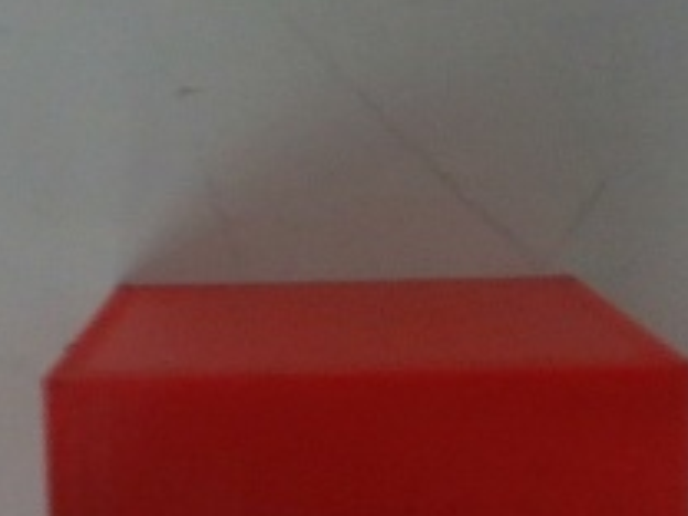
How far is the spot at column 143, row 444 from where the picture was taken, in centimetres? 11.6
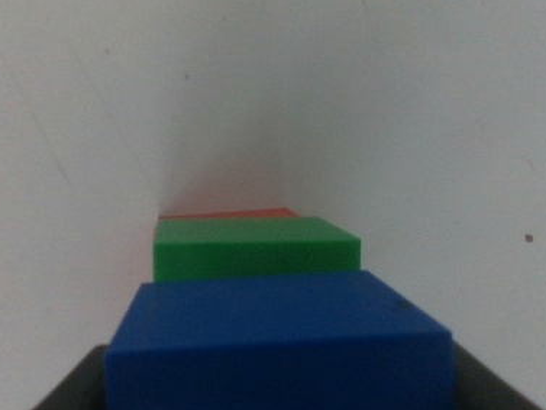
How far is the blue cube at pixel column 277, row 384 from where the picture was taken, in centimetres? 10.5
